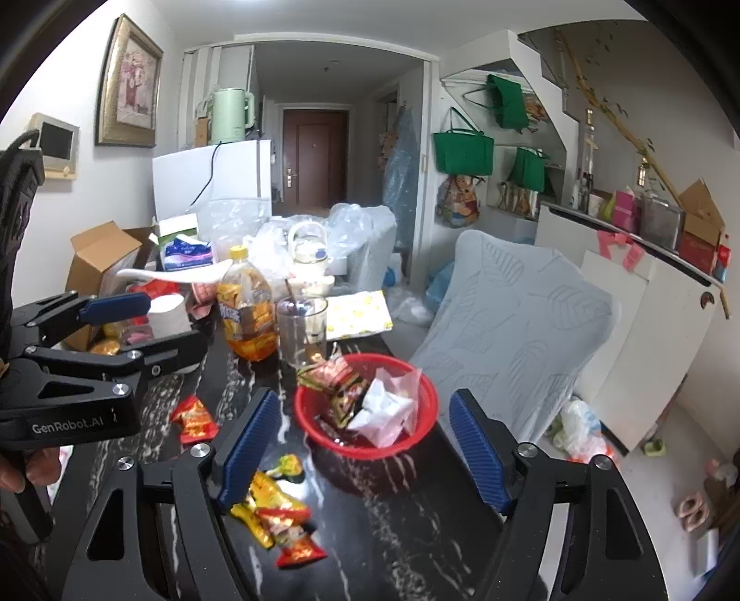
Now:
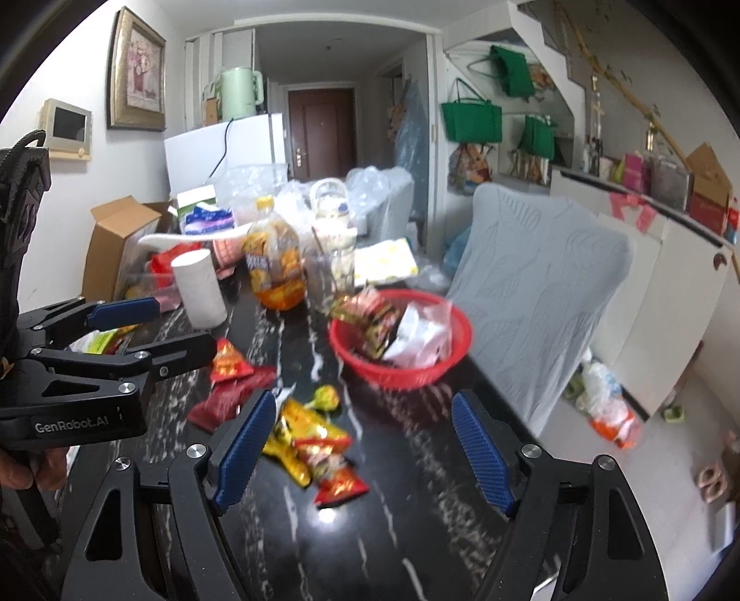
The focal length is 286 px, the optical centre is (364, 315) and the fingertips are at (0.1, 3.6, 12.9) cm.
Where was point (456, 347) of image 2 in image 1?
[422, 417]
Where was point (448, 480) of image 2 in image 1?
[403, 550]
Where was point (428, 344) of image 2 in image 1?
[393, 417]
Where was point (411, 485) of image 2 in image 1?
[367, 553]
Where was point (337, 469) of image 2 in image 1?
[296, 539]
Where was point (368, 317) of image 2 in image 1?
[334, 387]
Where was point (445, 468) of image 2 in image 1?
[400, 539]
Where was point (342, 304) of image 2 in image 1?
[309, 371]
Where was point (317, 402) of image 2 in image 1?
[282, 469]
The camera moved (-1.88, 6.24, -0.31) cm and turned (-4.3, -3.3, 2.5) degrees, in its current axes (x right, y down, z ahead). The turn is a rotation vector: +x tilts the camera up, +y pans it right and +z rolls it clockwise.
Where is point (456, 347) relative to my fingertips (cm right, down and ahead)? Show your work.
In image 1: (422, 417)
Lens distortion: too large to triangulate
Depth by eye ≈ 34.7 cm
Right of the camera ≈ 11.7 cm
Down from the camera ≈ 4.0 cm
Offset = (right, down, depth) − fingertips = (11.7, 4.0, 34.7) − (0.1, 3.6, 12.9) = (11.6, 0.4, 21.8) cm
Between the fingers? no
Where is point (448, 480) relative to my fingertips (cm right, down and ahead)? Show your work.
In image 1: (403, 550)
Lens distortion: too large to triangulate
Depth by eye ≈ 23.6 cm
Right of the camera ≈ 8.2 cm
Down from the camera ≈ 16.0 cm
Offset = (right, down, depth) − fingertips = (8.2, 16.0, 23.6) − (0.1, 3.6, 12.9) = (8.1, 12.4, 10.7) cm
Between the fingers? no
